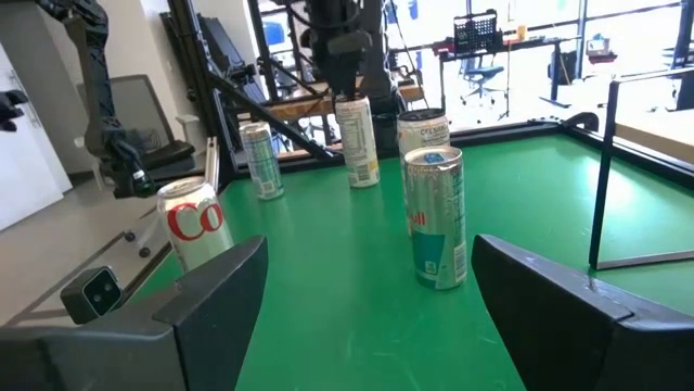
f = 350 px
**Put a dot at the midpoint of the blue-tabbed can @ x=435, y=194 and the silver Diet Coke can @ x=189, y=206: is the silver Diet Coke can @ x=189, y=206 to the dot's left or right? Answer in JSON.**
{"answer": "left"}

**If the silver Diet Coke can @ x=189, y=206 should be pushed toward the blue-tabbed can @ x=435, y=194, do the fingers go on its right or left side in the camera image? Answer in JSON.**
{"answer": "left"}

